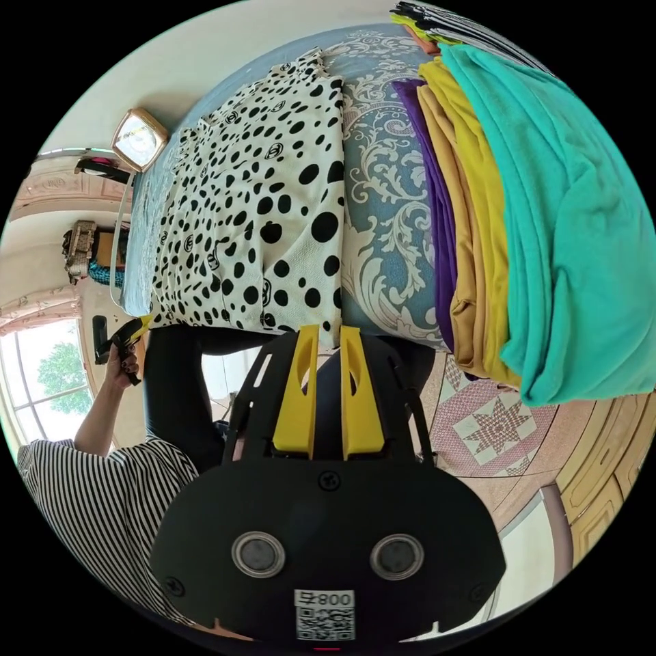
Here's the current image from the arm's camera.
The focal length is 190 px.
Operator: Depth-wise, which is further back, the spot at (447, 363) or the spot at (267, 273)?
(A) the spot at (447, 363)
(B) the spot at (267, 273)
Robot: (A)
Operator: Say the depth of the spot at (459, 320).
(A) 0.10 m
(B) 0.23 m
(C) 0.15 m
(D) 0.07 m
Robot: (C)
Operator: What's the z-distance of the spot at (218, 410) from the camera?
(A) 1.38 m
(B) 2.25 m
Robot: (A)
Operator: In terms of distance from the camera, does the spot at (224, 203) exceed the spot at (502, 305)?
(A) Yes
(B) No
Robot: (A)
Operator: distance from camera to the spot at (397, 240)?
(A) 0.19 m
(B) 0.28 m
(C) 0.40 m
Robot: (A)
